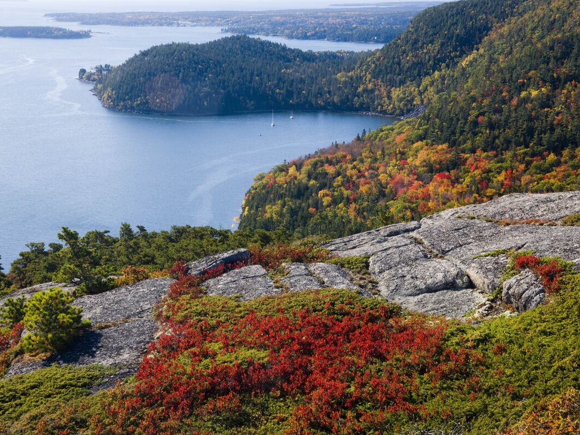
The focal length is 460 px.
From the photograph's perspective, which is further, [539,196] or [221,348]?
[539,196]

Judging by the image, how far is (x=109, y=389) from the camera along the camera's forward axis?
20.3 metres

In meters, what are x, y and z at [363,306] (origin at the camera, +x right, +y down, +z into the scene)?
(4.03, 4.88, 25.14)

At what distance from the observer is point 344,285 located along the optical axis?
29760mm

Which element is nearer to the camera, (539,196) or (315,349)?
(315,349)

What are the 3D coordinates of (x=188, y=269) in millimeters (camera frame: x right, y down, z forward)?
(-8209, 4188, 37288)

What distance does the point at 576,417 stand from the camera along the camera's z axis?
42.1 ft

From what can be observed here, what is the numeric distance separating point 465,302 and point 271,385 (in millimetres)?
12361

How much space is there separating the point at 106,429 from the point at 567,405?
15947 mm

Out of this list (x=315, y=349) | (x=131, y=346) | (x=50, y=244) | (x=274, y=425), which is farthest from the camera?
(x=50, y=244)

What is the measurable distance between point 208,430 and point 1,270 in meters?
72.9

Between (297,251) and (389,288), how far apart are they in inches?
403

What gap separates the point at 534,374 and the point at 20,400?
2120 centimetres

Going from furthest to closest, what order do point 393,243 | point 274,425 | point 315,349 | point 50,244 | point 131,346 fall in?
point 50,244
point 393,243
point 131,346
point 315,349
point 274,425

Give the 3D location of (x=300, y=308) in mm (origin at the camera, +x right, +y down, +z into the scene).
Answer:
(590, 5092, 25539)

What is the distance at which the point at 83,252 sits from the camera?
4064 cm

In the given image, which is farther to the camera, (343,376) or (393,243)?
(393,243)

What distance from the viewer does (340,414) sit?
1691 centimetres

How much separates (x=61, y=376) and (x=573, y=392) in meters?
21.4

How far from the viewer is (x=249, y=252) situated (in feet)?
124

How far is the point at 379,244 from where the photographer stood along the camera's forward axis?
36109mm

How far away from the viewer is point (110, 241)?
7806 centimetres

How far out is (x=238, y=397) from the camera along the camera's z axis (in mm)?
18418
